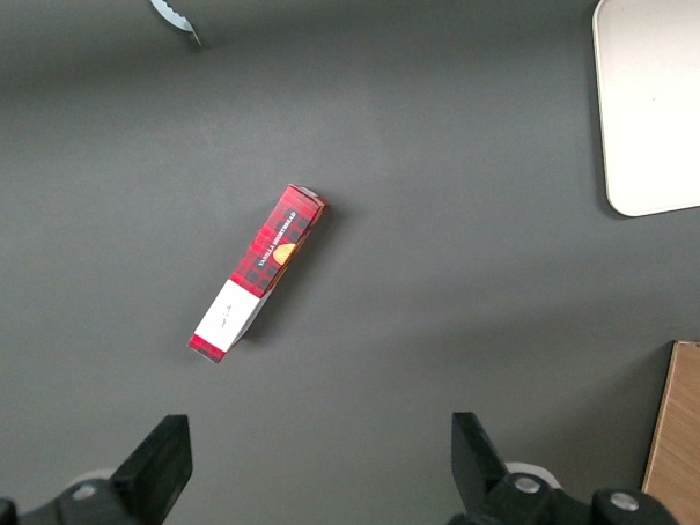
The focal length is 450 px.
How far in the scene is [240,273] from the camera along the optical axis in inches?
18.35

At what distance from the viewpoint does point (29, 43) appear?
0.521 metres

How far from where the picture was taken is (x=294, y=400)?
58.1 centimetres

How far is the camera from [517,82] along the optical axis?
52.2 centimetres

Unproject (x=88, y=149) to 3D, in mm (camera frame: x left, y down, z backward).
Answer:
(314, -135, -539)

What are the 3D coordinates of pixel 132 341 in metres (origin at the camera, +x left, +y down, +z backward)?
(0.280, 0.102, -0.572)

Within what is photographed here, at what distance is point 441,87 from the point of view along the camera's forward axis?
52.4 cm

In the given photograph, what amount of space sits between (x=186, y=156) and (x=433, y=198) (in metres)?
0.300

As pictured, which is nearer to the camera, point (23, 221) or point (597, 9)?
point (597, 9)

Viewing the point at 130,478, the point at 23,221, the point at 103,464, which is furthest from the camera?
the point at 103,464

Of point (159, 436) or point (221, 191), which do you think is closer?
point (159, 436)

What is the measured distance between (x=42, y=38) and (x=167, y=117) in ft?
0.535

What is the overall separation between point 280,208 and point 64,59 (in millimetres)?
322

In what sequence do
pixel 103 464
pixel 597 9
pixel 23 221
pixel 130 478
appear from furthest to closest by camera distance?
pixel 103 464
pixel 23 221
pixel 597 9
pixel 130 478

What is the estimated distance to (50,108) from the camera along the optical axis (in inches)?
20.91

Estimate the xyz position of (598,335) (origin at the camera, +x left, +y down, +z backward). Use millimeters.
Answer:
(-314, 93, -561)

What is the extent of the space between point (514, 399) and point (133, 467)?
0.553 m

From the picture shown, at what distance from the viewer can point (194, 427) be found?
60.2cm

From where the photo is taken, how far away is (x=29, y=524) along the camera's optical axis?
9.4 cm

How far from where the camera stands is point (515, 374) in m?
0.570

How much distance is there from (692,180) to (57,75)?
760 millimetres

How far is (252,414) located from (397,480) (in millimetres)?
214

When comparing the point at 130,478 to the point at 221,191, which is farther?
the point at 221,191
